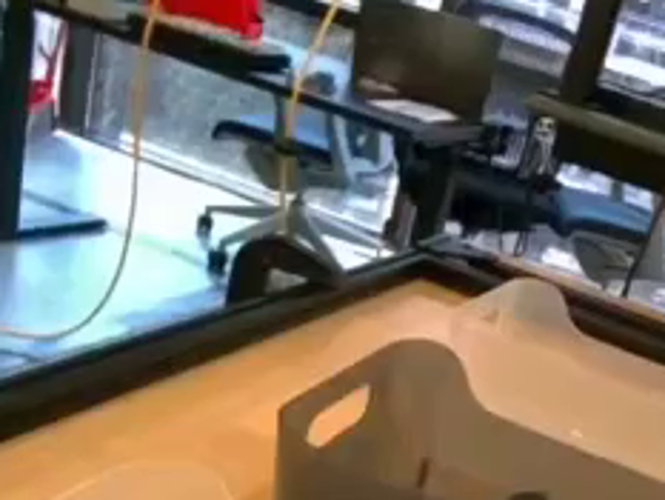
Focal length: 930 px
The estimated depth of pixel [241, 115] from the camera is 3772 millimeters.
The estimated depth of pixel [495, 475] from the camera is 439 millimeters.
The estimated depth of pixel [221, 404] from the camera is 526 millimeters.
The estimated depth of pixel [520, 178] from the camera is 2817 millimeters.
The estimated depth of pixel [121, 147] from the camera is 4084 millimeters.
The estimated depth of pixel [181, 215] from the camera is 3886 millimeters.
